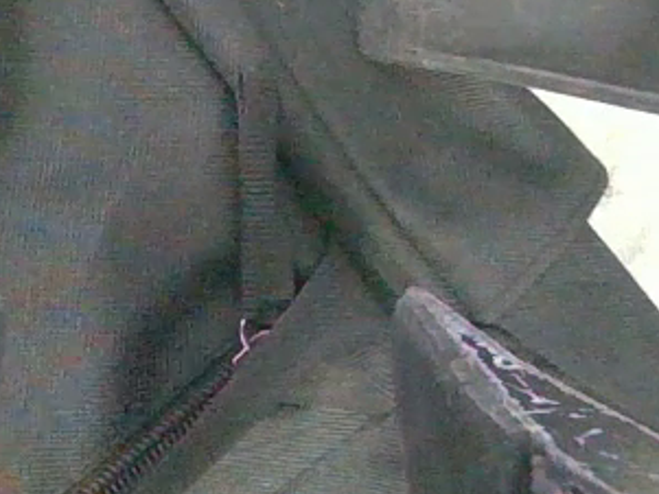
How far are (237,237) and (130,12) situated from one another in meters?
0.05

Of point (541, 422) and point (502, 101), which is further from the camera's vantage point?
point (502, 101)

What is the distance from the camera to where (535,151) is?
0.667 feet

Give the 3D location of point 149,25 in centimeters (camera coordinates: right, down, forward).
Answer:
(-3.4, -4.2, 17.5)

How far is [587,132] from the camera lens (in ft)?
0.89

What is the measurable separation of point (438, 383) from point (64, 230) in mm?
85

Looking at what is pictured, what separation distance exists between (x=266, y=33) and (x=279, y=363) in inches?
2.53

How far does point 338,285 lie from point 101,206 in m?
0.05

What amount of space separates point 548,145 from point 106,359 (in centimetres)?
10.2

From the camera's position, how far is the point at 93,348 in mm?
172

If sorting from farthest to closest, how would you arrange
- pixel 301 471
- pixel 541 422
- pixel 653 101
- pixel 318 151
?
pixel 301 471, pixel 318 151, pixel 653 101, pixel 541 422

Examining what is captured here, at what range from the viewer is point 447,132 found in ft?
0.65

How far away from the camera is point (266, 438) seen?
0.20 meters

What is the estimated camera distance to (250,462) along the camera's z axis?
210 millimetres

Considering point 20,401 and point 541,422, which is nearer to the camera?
point 541,422

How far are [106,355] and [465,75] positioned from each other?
0.09 m

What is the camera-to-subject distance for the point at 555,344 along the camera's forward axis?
204mm

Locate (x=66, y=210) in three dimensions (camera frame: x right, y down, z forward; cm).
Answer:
(-4.9, -0.7, 17.1)

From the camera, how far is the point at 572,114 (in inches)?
10.64

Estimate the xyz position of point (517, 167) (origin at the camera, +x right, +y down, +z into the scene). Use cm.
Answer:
(3.9, -1.7, 20.2)

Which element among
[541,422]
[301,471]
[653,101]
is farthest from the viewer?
[301,471]

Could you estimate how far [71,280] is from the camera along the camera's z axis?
171 millimetres

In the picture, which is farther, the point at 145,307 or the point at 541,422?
the point at 145,307
